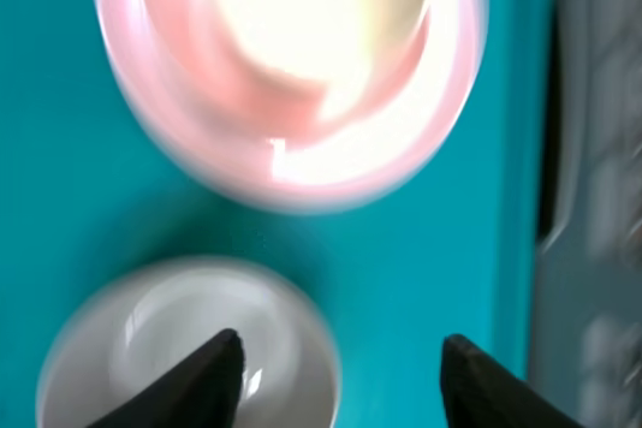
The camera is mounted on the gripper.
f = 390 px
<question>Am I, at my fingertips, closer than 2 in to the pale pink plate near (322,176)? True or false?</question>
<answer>False.</answer>
